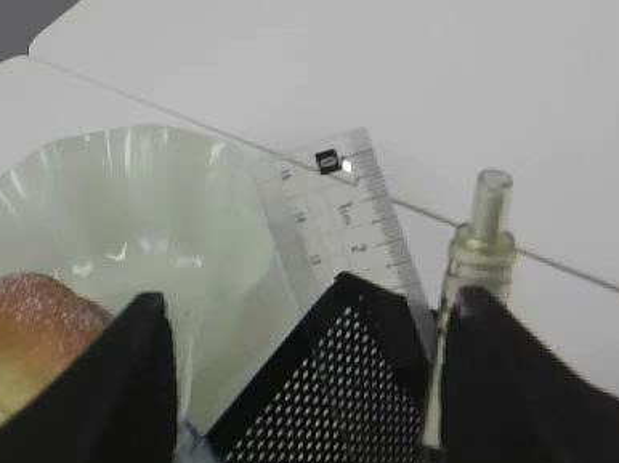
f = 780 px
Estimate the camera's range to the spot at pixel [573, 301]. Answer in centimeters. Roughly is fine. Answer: 28 cm.
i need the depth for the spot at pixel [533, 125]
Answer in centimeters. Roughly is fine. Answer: 35 cm.
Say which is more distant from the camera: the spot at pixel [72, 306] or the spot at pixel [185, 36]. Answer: The spot at pixel [185, 36].
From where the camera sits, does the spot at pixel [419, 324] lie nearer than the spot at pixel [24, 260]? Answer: Yes.
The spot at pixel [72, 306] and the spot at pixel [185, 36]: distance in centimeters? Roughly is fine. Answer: 31 cm.
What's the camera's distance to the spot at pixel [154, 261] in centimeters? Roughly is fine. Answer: 39 cm.
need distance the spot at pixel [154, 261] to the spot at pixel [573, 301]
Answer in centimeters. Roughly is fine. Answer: 20 cm.
